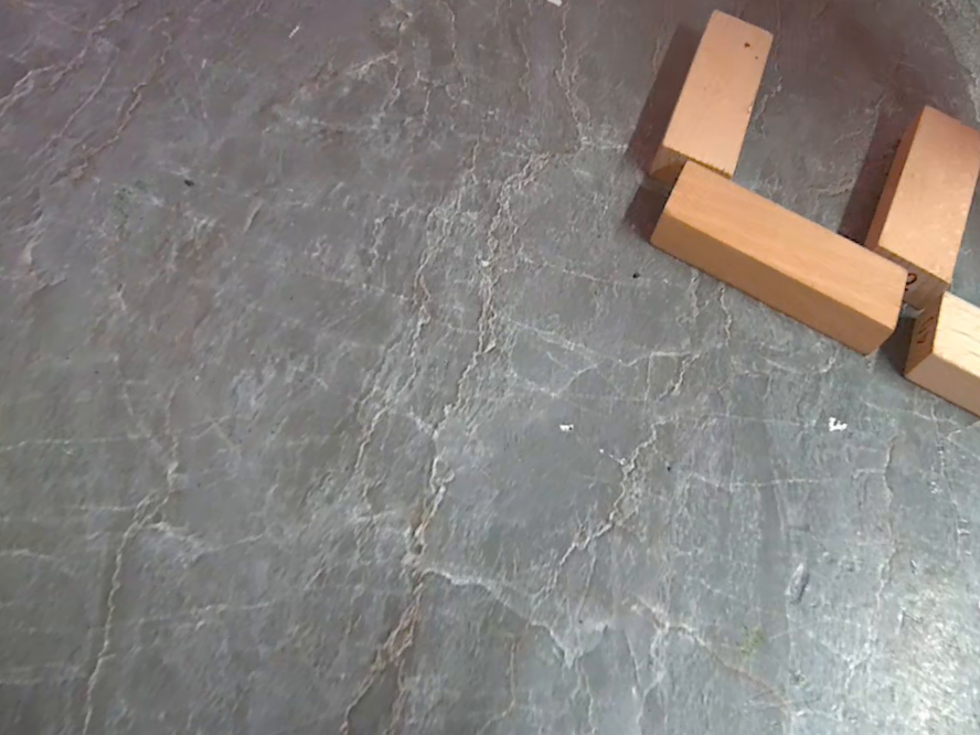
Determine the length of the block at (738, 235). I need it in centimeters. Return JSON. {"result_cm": 7.7}
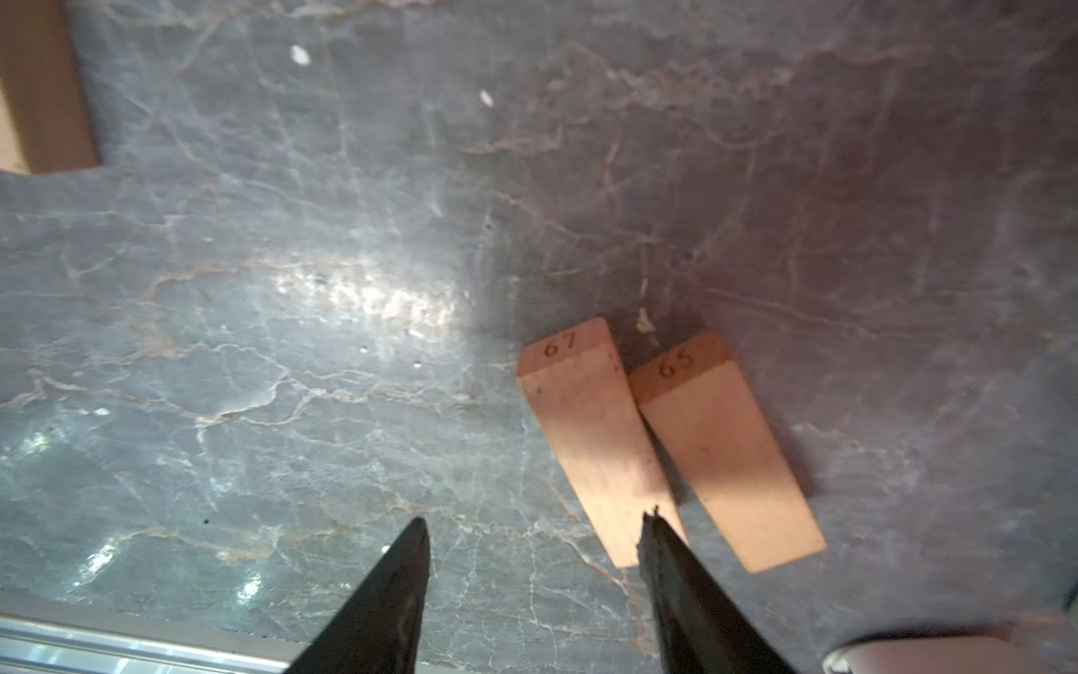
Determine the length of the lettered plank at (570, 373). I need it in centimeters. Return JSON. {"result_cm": 6.6}
